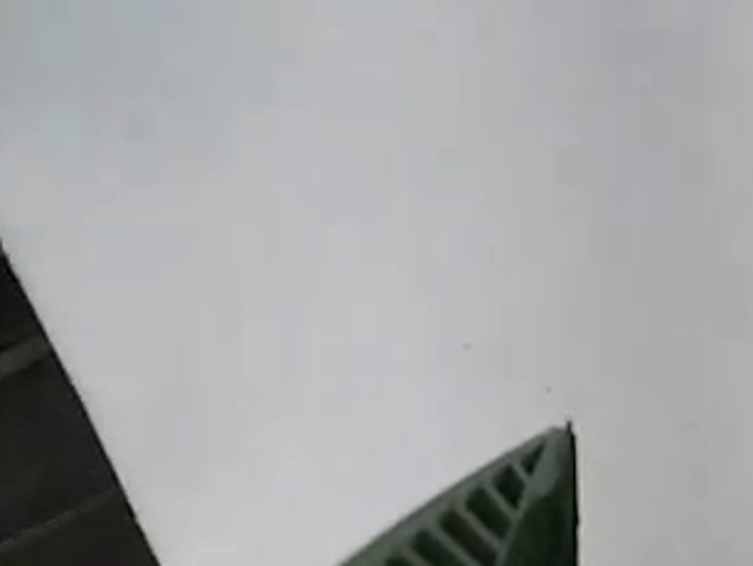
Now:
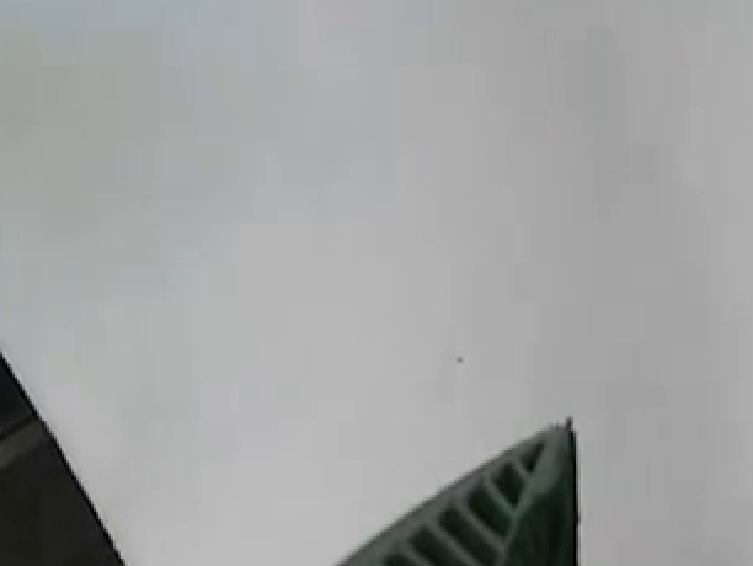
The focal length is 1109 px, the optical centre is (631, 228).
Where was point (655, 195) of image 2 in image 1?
[723, 217]
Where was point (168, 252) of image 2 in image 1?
[222, 227]
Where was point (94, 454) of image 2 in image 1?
[129, 424]
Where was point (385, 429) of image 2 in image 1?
[427, 426]
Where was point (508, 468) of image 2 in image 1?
on the gripper
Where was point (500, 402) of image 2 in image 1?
[546, 410]
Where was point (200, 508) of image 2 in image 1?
[232, 488]
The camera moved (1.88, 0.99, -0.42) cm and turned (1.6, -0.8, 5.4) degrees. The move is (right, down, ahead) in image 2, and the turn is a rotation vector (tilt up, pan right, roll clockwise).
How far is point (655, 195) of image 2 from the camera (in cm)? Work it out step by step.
Same point in image 1: (723, 217)
Lens distortion: small
With the camera's turn undone = (723, 217) rotated by (-1.6, 0.8, -5.4) degrees = (739, 239)
Shift in x = 739 - 655 = 84 px
Pixels from centre = 739 - 631 = 108 px
Depth = (focal length * move right - pixels from centre * move ahead) / shift = (1109 * 1.88 - 108 * (-0.42)) / 84 = (2084.92 - (-45.36)) / 84 = 2130.28 / 84 = 25.4 cm
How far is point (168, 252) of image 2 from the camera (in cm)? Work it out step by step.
Same point in image 1: (222, 227)
Lens distortion: small
With the camera's turn undone = (222, 227) rotated by (-1.6, 0.8, -5.4) degrees = (242, 295)
Shift in x = 242 - 168 = 74 px
Pixels from centre = 242 - 631 = -389 px
Depth = (focal length * move right - pixels from centre * move ahead) / shift = (1109 * 1.88 - (-389) * (-0.42)) / 74 = (2084.92 - 163.38) / 74 = 1921.54 / 74 = 26.0 cm
